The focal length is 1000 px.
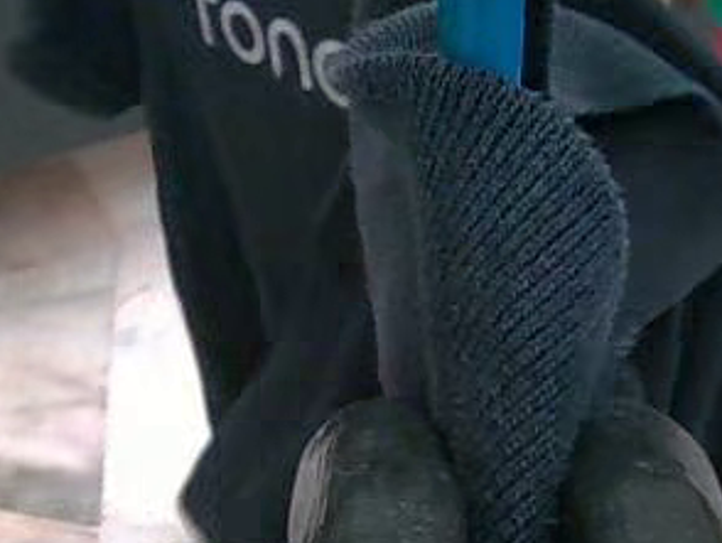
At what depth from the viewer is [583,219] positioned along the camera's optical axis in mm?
76

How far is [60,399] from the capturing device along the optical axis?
1.10 metres

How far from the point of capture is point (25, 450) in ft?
3.43

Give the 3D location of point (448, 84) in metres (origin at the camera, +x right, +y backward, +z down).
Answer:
(0.007, -0.079, -0.014)

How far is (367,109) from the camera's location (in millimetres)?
87

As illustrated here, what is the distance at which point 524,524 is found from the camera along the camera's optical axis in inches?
2.84

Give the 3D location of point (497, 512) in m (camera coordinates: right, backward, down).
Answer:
(0.010, -0.073, 0.018)

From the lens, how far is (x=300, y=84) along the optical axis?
38.0cm

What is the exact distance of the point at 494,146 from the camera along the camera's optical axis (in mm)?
77

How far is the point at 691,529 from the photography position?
6.5cm

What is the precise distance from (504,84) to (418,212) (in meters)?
0.01

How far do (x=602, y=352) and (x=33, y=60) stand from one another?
1.560ft

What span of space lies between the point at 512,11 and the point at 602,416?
0.03 m

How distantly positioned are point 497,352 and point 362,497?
0.050ft

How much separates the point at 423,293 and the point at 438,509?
19mm

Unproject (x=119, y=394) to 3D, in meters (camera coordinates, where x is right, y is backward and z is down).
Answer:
(-0.264, -1.095, 0.137)

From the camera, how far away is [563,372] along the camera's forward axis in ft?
0.25
